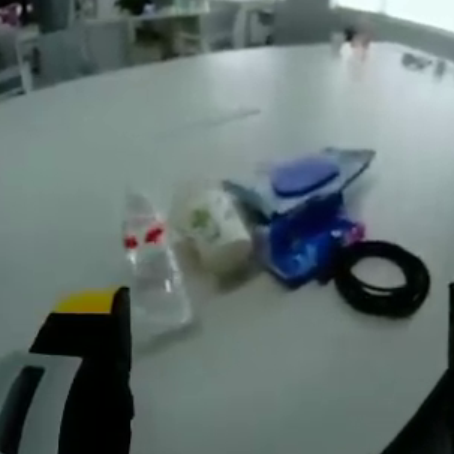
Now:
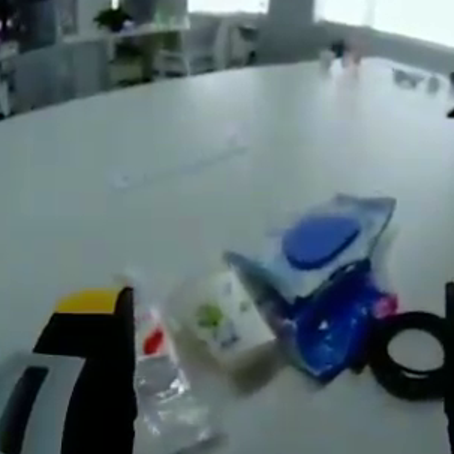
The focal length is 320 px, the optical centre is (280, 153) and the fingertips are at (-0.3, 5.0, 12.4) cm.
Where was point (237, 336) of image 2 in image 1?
[219, 233]
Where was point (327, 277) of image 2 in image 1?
[302, 202]
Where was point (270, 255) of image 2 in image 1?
[260, 186]
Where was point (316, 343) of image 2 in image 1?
[288, 255]
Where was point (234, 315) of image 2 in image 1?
[220, 219]
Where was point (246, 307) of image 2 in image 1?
[230, 215]
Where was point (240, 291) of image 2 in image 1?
[228, 204]
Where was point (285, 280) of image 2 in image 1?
[267, 202]
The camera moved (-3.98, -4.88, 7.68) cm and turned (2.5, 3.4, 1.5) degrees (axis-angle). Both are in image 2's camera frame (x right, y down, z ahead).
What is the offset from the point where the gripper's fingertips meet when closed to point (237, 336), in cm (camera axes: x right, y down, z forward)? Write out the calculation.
In image 1: (219, 233)
Lens distortion: too large to triangulate
Depth by eye ≈ 21.6 cm
Right of the camera ≈ -3.3 cm
Down from the camera ≈ 14.1 cm
Offset = (right, down, depth) - fingertips = (-3.3, 14.1, 21.6) - (-0.3, 5.0, 12.4) = (-3.0, 9.1, 9.2) cm
Between the fingers? no
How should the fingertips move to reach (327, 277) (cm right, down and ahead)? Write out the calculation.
In image 1: (302, 202)
Lens distortion: too large to triangulate
Depth by eye ≈ 29.4 cm
Right of the camera ≈ 4.6 cm
Down from the camera ≈ 12.2 cm
Offset = (right, down, depth) - fingertips = (4.6, 12.2, 29.4) - (-0.3, 5.0, 12.4) = (4.9, 7.2, 17.0) cm
Between the fingers? no
